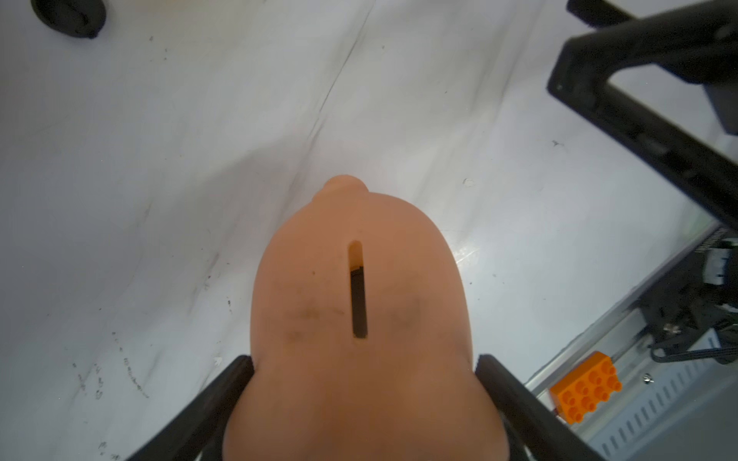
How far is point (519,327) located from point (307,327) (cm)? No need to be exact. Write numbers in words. twenty-three centimetres
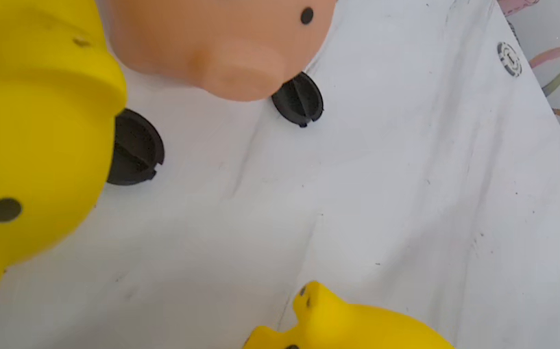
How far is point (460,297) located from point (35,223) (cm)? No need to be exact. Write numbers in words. twenty-seven centimetres
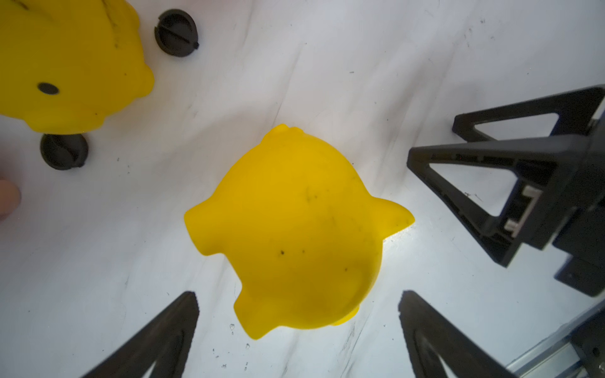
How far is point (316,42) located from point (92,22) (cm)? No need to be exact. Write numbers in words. fifteen centimetres
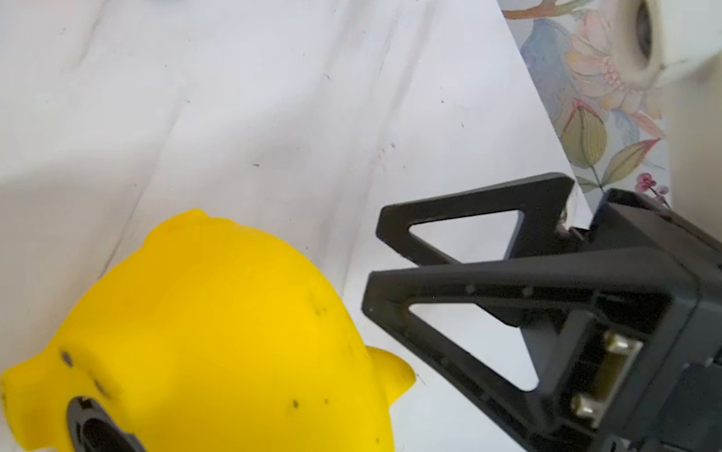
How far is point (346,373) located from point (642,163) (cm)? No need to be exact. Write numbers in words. fifty-seven centimetres
